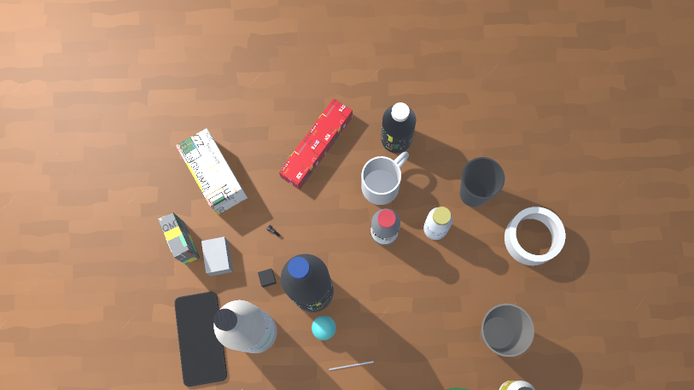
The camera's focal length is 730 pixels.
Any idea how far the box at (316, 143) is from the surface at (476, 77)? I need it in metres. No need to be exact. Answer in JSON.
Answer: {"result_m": 0.3}
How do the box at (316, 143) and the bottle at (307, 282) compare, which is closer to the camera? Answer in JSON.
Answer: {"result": "bottle"}
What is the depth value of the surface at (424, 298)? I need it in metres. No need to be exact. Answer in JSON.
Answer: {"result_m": 1.3}
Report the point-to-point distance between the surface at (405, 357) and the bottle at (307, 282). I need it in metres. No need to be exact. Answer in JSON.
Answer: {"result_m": 0.3}
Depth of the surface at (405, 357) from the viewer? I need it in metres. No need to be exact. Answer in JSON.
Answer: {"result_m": 1.3}
